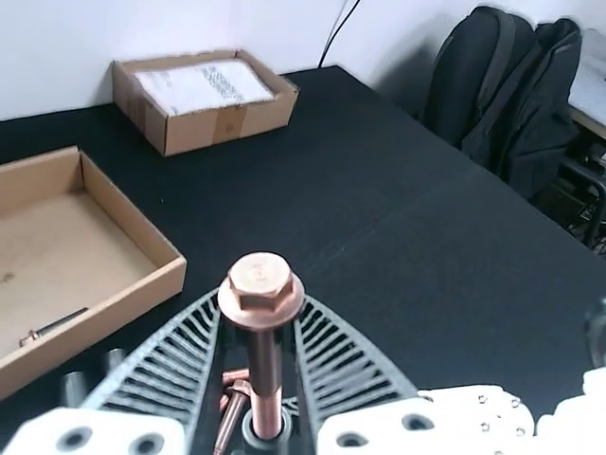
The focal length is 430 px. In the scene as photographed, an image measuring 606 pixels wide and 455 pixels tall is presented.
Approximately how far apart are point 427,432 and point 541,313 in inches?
20.03

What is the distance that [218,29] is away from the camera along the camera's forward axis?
559 mm

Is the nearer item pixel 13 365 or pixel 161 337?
pixel 161 337

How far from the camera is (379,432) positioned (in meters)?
0.07

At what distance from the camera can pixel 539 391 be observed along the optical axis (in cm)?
41.6

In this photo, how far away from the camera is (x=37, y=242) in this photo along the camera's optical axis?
330 millimetres

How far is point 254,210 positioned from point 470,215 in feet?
1.07

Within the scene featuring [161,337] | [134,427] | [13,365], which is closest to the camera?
[134,427]

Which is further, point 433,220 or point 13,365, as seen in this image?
point 433,220

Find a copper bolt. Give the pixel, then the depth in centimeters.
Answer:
(260, 285), 10.6 centimeters

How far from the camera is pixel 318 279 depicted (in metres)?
0.41

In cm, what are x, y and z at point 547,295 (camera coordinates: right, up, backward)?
(31.0, -9.3, -53.1)

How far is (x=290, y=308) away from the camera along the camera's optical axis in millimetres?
109

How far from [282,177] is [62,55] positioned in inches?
10.16

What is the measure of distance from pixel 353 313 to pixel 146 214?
8.30 inches

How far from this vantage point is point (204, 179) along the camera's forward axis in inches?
17.89

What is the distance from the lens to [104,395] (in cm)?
8.4

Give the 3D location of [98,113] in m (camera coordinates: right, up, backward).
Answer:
(-0.219, 0.118, -0.479)
